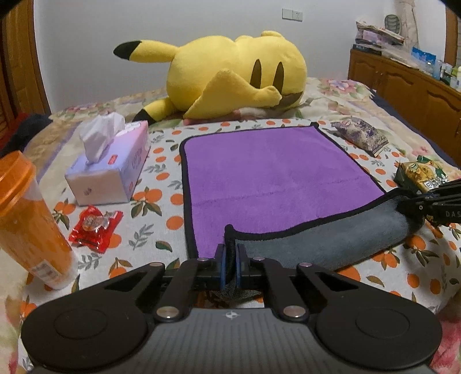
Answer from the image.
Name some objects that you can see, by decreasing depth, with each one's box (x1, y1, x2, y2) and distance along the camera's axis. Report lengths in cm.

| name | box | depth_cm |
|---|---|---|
| yellow plush toy | [114, 31, 307, 124] | 44.0 |
| purple snack bag | [331, 117, 389, 157] | 38.8 |
| tissue box | [65, 121, 150, 205] | 23.7 |
| red snack packet | [69, 206, 123, 253] | 21.1 |

